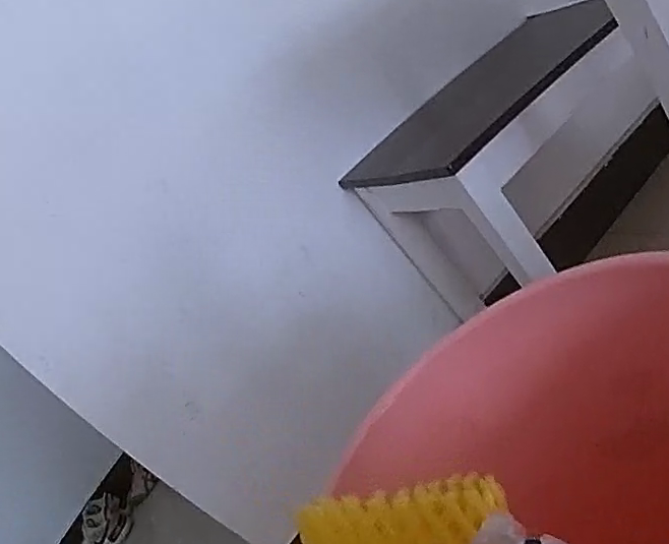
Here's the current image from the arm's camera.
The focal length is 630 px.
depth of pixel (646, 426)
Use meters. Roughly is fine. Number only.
0.27

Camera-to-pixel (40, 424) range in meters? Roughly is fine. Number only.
1.92

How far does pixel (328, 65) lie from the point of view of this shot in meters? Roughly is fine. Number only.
0.96

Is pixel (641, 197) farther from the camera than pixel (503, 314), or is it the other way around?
pixel (641, 197)

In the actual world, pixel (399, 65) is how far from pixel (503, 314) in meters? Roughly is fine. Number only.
0.83

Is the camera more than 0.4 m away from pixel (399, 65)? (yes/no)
Yes

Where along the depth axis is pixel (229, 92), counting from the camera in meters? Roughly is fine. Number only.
0.90

